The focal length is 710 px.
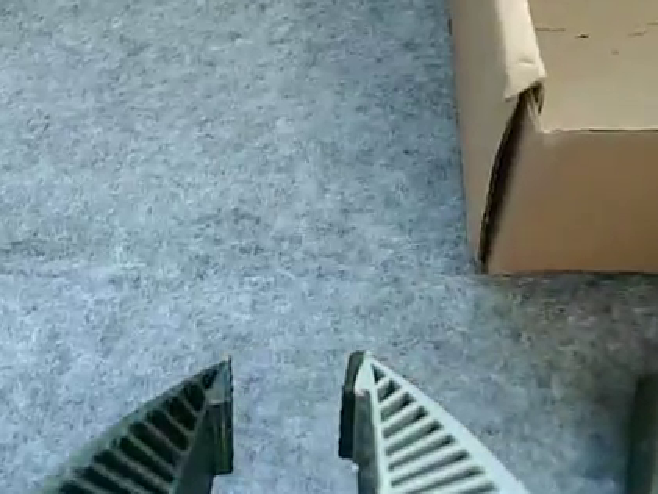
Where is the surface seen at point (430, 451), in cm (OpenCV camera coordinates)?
(1.4, 2.9, 10.1)

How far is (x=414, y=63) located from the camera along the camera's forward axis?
0.696 feet

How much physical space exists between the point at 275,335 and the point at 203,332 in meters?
0.018

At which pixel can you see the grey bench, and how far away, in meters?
[80,136], 0.202 meters

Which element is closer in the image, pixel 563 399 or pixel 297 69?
pixel 563 399

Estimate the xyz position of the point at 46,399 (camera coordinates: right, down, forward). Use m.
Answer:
(-0.068, 0.037, 0.164)

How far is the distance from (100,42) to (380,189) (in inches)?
4.00

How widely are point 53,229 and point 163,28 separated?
0.248ft

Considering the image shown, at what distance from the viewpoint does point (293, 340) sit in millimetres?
171

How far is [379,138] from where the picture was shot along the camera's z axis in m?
0.200

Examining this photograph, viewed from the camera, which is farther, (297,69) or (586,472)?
(297,69)

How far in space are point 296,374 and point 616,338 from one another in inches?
2.90

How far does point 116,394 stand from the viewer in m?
0.164

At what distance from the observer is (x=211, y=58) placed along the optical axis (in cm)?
21.5

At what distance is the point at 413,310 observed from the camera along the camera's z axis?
17.4cm

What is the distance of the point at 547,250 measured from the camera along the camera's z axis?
0.547ft

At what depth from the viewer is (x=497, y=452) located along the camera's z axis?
15.7 centimetres
